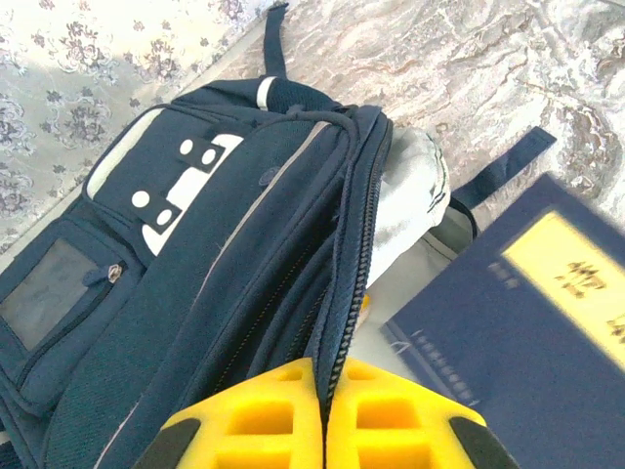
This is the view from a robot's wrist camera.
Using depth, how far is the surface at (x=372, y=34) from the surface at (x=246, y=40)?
164 mm
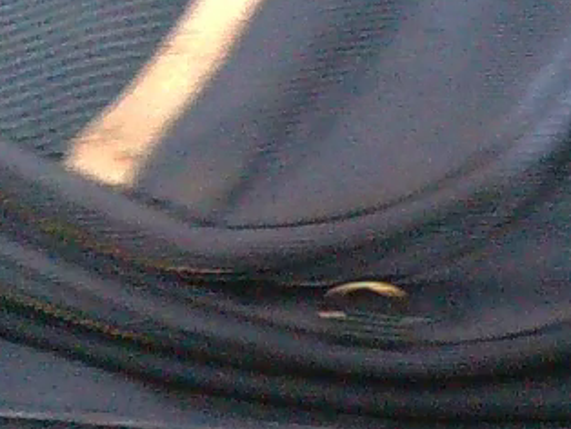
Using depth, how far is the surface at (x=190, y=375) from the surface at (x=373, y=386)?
27 mm
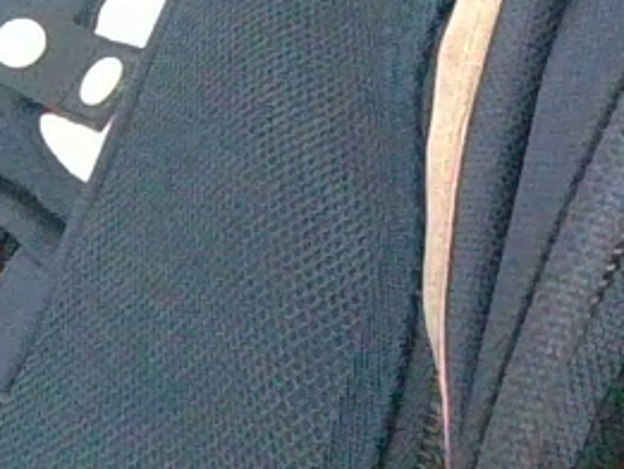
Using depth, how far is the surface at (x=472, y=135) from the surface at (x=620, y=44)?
17 mm
